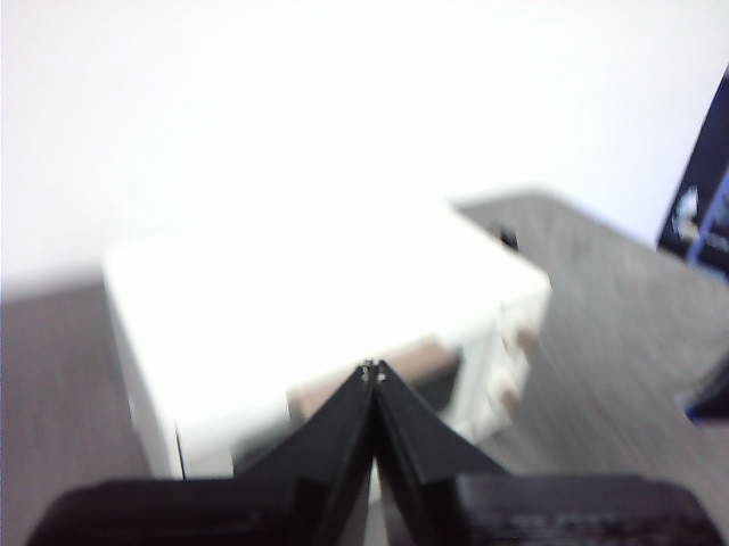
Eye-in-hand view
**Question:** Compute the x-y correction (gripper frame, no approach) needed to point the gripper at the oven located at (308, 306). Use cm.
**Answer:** Move 5.4 centimetres left and 10.1 centimetres down.

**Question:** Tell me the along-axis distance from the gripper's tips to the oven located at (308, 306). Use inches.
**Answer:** Estimated 11.0 inches.

